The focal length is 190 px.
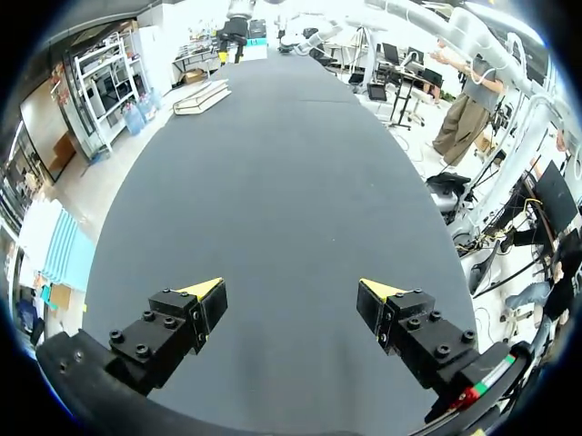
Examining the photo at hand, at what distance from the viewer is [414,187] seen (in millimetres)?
324

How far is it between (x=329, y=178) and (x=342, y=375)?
0.305m

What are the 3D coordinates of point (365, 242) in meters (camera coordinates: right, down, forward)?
(0.107, 0.037, 0.261)

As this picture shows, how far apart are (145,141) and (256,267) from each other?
2790 millimetres

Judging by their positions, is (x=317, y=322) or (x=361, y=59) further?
(x=361, y=59)

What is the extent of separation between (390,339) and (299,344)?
0.154 m

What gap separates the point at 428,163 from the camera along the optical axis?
1.585 m

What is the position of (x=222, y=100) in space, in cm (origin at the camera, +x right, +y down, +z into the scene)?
(-25.2, -43.0, 58.5)

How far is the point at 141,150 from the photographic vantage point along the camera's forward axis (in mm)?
1804

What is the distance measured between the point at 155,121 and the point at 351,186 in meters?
3.395

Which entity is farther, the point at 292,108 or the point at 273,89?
the point at 273,89

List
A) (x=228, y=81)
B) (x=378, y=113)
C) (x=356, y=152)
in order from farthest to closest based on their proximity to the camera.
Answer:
(x=378, y=113) > (x=228, y=81) > (x=356, y=152)

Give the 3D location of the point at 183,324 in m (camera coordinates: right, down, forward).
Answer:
(-0.044, 0.044, 0.060)

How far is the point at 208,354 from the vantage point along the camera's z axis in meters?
0.172

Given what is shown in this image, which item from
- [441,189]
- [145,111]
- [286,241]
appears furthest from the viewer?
[145,111]

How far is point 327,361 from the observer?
17.2cm

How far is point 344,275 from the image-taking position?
9.20 inches

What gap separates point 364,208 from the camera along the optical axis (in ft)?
0.966

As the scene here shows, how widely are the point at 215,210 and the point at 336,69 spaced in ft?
15.303

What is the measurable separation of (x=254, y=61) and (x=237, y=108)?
42.41 inches

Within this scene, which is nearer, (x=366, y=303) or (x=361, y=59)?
(x=366, y=303)

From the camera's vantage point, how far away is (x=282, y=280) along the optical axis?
0.232 m

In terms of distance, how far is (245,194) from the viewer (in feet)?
1.024
